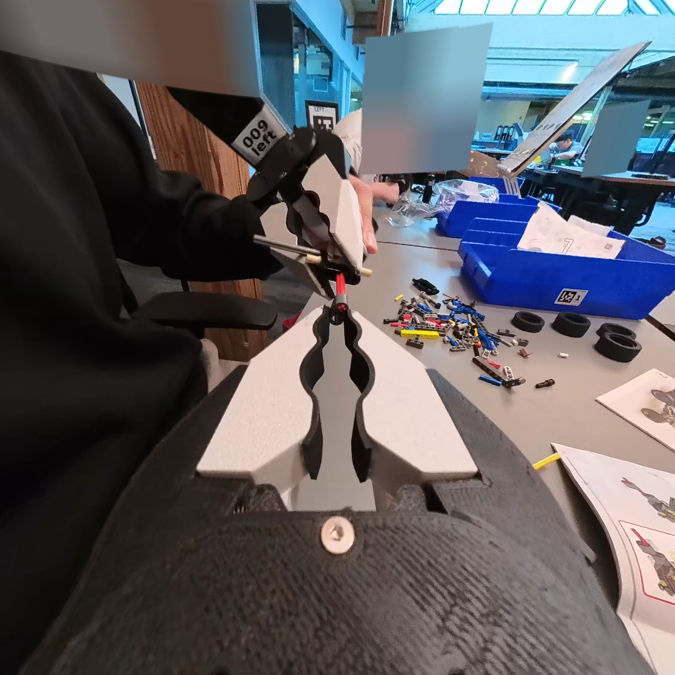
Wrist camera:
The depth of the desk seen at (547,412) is 0.31 m.
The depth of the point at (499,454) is 0.07 m.
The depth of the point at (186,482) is 0.06 m.
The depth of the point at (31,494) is 0.18 m.
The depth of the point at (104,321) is 0.25 m.
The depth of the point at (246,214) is 0.23 m.
